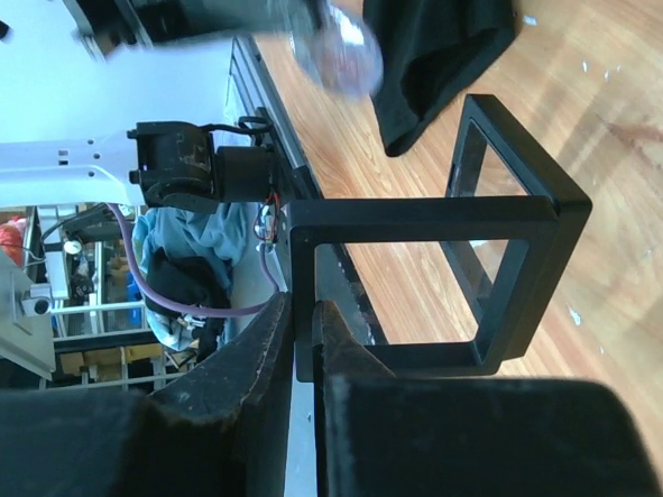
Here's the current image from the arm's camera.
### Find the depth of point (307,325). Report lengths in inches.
4.5 inches.

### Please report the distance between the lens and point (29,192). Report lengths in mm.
Somewhere near 441 millimeters.

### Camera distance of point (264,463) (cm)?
About 7.1 centimeters.

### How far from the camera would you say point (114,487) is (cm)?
Depth: 3.1 centimeters.

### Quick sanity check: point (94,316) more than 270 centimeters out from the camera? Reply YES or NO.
YES.

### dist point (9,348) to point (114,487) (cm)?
Somewhere around 95.2 centimeters.

